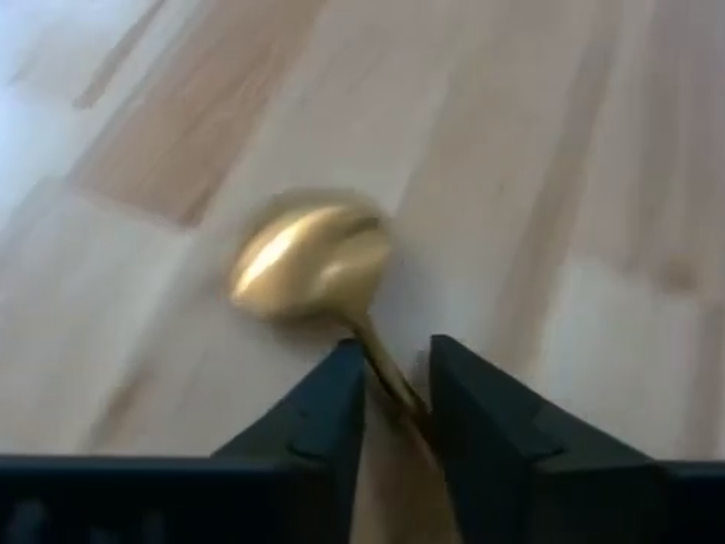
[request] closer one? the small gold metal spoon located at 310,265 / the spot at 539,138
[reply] The small gold metal spoon located at 310,265
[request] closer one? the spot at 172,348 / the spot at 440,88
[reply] The spot at 172,348
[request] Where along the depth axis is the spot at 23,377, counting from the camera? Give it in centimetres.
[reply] 9.3 centimetres
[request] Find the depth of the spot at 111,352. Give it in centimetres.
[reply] 9.4 centimetres
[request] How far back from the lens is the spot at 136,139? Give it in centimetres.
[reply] 11.0 centimetres
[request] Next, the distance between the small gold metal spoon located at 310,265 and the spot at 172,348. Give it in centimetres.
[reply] 3.2 centimetres
